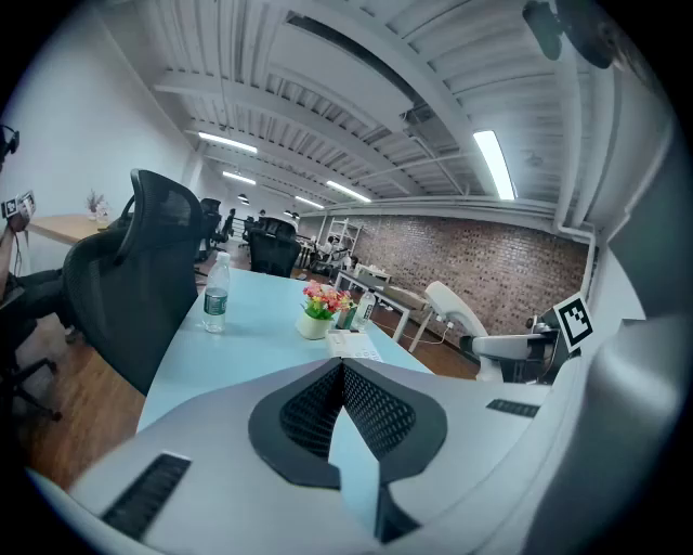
(1) What's the 3D distance point (x=321, y=231) to point (x=402, y=255)?
Solution: Close to 284 cm.
(2) What's the 3D distance point (x=295, y=133) to point (x=312, y=319)?
Solution: Close to 381 cm.
(3) What's the 3D distance point (x=369, y=194) to point (x=441, y=253)?
Solution: Close to 279 cm.
